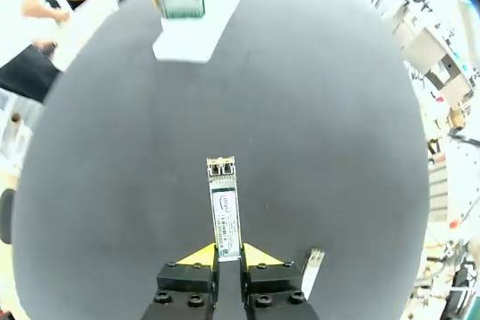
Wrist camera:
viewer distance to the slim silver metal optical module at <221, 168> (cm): 10
